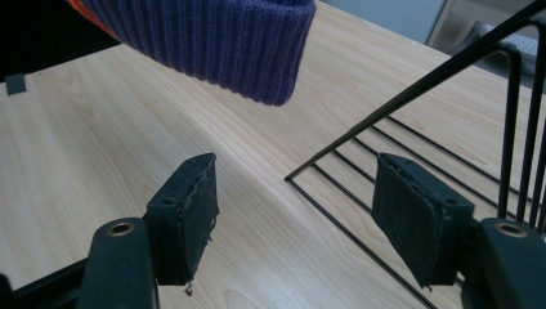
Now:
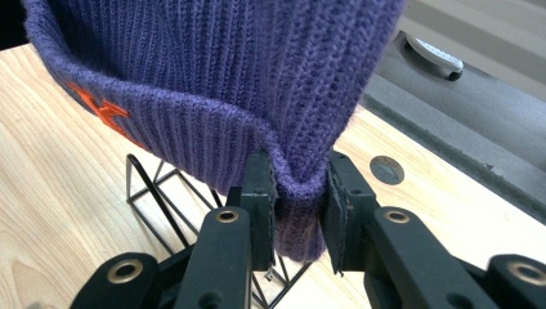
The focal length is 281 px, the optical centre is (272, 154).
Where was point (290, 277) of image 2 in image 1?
hidden
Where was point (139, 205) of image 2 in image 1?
[297, 181]
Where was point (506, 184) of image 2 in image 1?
out of view
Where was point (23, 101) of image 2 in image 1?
[156, 83]
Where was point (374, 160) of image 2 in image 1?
out of view
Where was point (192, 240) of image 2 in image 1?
[371, 223]
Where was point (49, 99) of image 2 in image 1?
[179, 81]
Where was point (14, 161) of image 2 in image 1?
[160, 138]
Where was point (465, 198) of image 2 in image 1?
out of view
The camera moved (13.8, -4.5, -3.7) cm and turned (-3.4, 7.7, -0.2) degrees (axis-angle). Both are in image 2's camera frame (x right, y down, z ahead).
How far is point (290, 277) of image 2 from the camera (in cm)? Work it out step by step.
Same point in image 1: hidden, so can't triangulate
Depth: about 28.5 cm
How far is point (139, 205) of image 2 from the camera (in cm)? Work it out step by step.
Same point in image 1: (297, 181)
Lens distortion: small
With the camera's turn undone = (297, 181) rotated by (3.4, -7.7, 0.2) degrees = (259, 164)
Shift in x = 259 - 139 = 120 px
Pixels from centre = 259 - 272 = -13 px
Depth = (focal length * move right - pixels from centre * move ahead) / shift = (281 * 13.8 - (-13) * (-3.7)) / 120 = (3877.8 - 48.1) / 120 = 3829.7 / 120 = 31.9 cm
